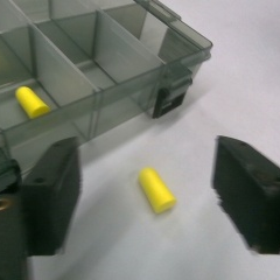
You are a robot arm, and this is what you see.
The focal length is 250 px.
Q: need width of the small yellow plug at (156,189)
Tell me briefly.
A: About 0.012 metres, judging by the image.
Q: What is the longest measurement of the small yellow plug at (156,189)? Tell me briefly.
A: 0.025 metres.
Q: Can you tell how far the small yellow plug at (156,189) is from the camera? Tell me briefly.
A: Its depth is about 0.132 metres.
